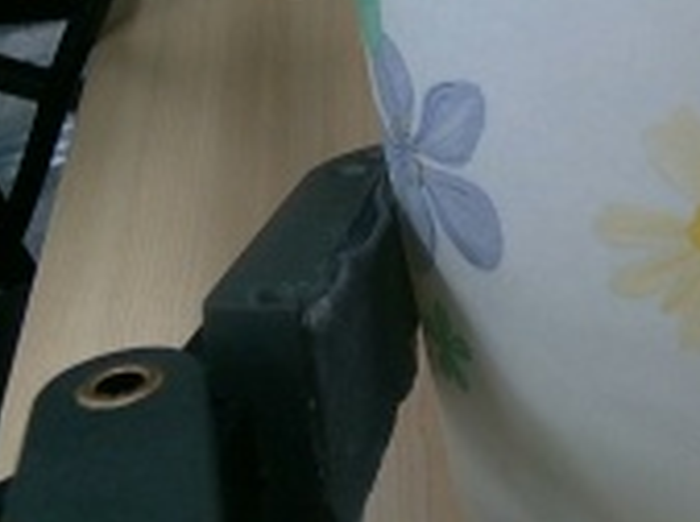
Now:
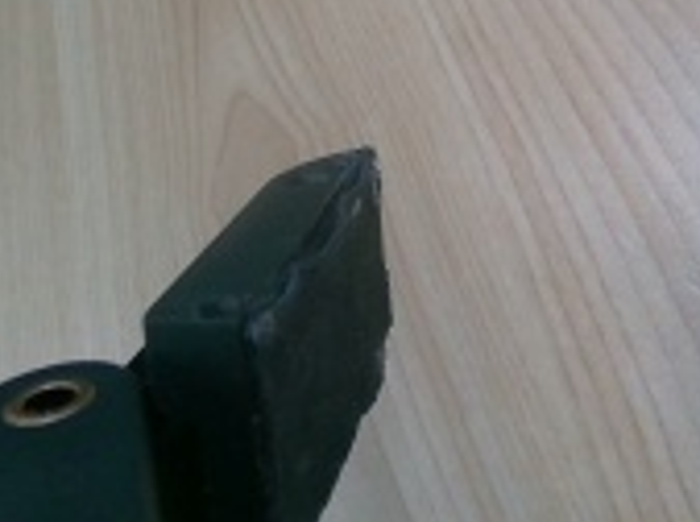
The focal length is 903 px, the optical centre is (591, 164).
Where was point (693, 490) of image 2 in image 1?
out of view
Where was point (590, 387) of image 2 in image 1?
out of view
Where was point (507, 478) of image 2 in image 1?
out of view
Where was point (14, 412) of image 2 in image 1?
on the gripper
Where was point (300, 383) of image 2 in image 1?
on the gripper
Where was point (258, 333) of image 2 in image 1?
on the gripper
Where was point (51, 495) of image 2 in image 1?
on the gripper
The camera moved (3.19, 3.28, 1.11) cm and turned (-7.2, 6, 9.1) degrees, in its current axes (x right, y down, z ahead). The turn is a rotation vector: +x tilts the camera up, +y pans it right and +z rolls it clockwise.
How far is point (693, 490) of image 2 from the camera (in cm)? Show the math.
Match in image 1: out of view, so can't triangulate
Depth by eye ≈ 16.0 cm
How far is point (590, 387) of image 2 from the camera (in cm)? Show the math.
Match in image 1: out of view, so can't triangulate
Depth by eye ≈ 17.3 cm
